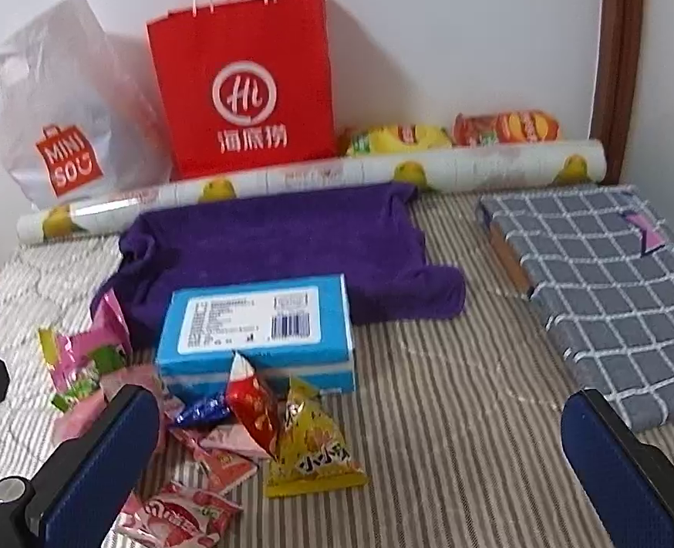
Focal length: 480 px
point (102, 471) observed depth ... 0.084 m.
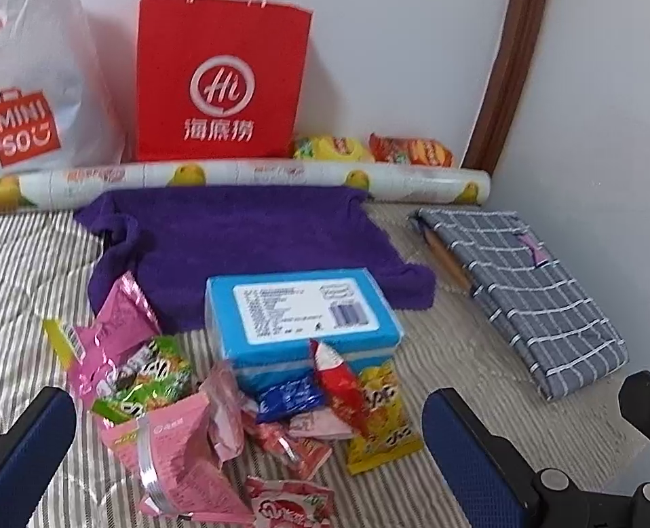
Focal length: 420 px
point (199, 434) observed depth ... 0.231 m.
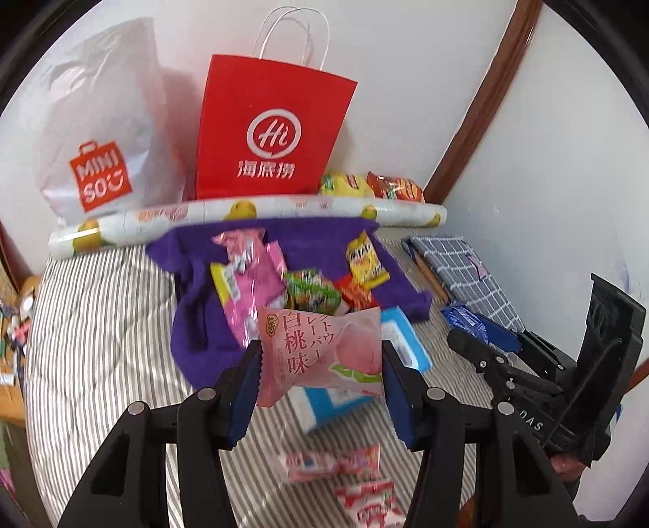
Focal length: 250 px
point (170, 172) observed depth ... 0.302 m.
